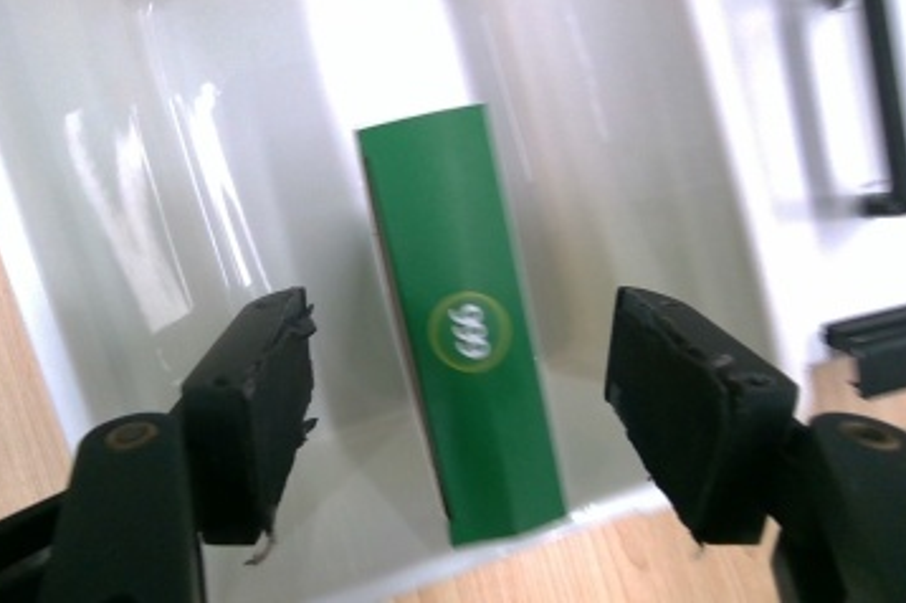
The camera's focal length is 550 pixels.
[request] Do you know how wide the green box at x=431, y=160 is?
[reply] 25 millimetres, roughly.
